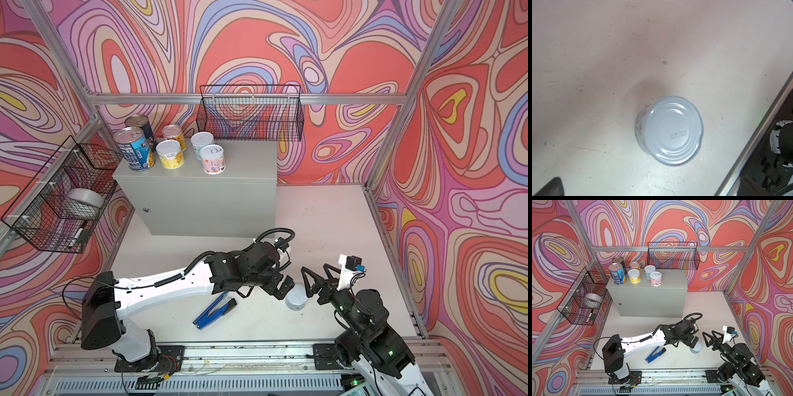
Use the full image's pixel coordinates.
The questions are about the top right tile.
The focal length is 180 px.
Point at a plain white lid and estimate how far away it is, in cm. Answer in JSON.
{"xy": [669, 130], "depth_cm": 20.8}
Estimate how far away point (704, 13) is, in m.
0.326
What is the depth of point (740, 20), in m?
0.343
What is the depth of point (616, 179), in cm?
24.0
